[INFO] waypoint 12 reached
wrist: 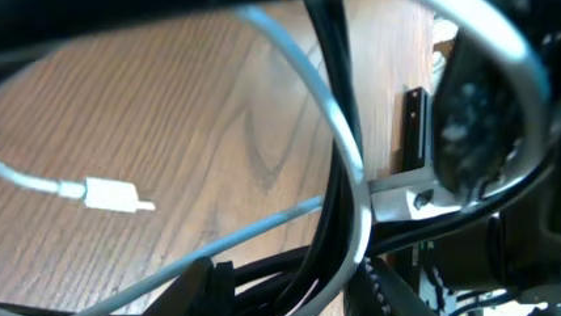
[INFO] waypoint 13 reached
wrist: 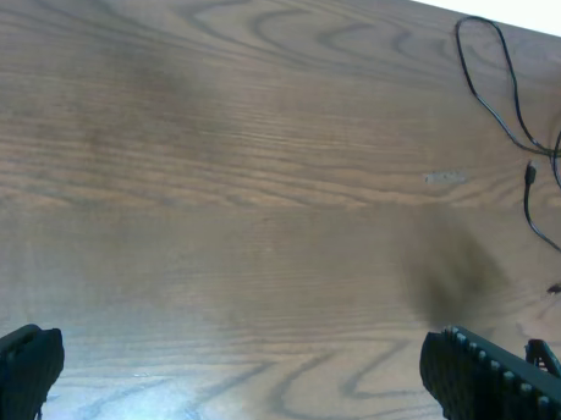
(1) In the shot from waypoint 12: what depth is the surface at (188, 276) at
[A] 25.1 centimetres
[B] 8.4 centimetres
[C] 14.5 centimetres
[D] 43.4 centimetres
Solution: [B] 8.4 centimetres
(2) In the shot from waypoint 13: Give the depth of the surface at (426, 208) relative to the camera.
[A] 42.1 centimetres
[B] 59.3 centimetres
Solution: [B] 59.3 centimetres
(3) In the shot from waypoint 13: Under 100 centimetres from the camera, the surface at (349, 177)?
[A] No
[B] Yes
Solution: [B] Yes
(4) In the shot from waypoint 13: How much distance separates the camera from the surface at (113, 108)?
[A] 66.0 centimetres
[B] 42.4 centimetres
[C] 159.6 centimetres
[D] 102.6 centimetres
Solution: [B] 42.4 centimetres
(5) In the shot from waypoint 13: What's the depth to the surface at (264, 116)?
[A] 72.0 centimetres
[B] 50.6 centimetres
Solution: [B] 50.6 centimetres
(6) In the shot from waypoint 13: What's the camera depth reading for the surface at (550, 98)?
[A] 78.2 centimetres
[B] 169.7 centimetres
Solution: [A] 78.2 centimetres
